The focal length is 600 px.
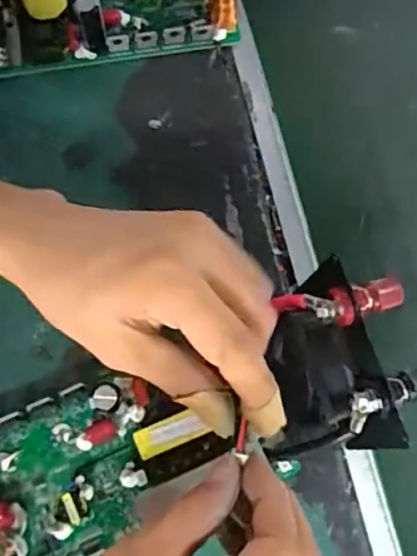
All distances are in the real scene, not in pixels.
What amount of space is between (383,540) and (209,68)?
33.2 centimetres

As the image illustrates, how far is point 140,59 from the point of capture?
1.420ft

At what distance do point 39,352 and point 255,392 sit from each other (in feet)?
0.576

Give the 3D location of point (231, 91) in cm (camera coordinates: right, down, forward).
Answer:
(1.6, -13.4, 42.9)

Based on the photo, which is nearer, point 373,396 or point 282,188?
point 373,396

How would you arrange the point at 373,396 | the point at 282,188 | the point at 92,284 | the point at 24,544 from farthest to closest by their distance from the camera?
1. the point at 282,188
2. the point at 24,544
3. the point at 373,396
4. the point at 92,284

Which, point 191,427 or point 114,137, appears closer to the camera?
point 191,427

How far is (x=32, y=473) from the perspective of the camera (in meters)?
0.345

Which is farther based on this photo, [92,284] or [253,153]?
[253,153]

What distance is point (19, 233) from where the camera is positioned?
275 mm

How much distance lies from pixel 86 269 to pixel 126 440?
139mm

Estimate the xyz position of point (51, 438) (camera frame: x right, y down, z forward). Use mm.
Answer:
(-93, 94, 351)

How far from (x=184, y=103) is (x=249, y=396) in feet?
0.830

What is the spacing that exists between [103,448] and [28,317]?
9.3 cm

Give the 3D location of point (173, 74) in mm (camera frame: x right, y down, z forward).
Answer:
(-26, -149, 435)

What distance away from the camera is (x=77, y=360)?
0.367 metres

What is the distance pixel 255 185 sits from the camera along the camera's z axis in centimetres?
40.9

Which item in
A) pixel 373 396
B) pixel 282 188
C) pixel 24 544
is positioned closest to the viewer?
pixel 373 396

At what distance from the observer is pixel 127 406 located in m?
0.355

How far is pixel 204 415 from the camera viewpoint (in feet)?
0.862

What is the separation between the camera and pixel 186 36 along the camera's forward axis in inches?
17.11

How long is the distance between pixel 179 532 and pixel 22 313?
189 mm

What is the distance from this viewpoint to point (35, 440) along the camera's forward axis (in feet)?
1.150
